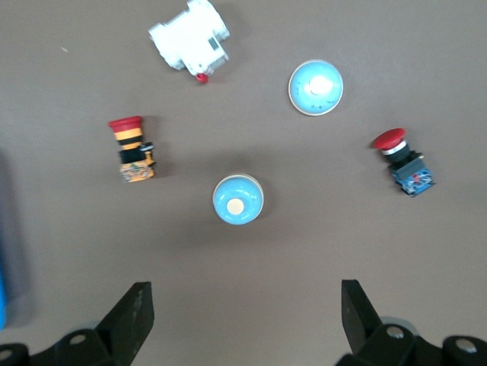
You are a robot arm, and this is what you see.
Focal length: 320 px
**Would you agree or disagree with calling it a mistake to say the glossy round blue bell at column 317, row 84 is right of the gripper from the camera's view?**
disagree

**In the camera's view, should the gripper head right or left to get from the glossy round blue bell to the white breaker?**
left

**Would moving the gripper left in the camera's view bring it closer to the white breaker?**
yes

